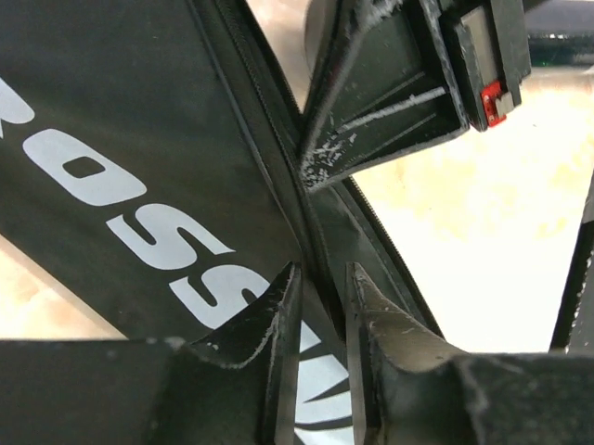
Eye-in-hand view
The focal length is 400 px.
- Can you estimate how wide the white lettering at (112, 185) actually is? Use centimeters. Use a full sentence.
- In reality, the white lettering at (112, 185) is 2.6 cm wide.
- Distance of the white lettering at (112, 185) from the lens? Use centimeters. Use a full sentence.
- From the lens, the white lettering at (112, 185) is about 21.9 cm away.
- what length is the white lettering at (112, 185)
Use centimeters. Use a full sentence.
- Along its longest axis, the white lettering at (112, 185) measures 5.7 cm.
